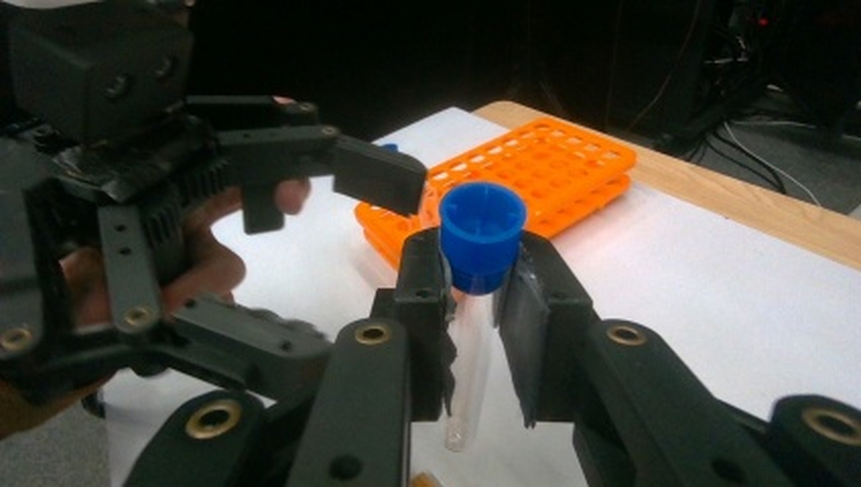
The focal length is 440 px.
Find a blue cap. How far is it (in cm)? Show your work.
Position in the image: (482, 207)
Edge pixels: (482, 183), (482, 293)
Size in the image = 293 − 183 = 110 px
True size ≈ 2.2 cm
Distance = focal length × true size / size in the image = 440 × 2.2 / 110 = 8.8 cm
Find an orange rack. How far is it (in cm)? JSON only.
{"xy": [561, 165], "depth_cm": 40.8}
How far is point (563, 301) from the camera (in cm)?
7.3
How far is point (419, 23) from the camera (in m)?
1.20
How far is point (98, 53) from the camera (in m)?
0.11
